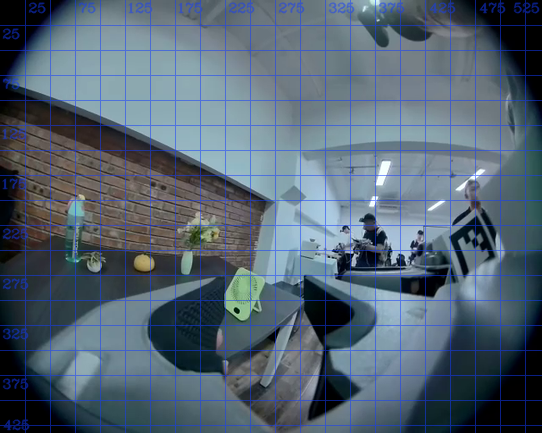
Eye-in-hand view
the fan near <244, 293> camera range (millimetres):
408
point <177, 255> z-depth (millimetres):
786
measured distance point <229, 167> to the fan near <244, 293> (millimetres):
887
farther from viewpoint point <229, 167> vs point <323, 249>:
point <323, 249>
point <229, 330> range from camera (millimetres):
291
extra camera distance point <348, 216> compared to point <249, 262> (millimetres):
3834
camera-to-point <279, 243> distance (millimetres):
1501
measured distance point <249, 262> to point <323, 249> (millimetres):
3258
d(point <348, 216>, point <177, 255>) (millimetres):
6164
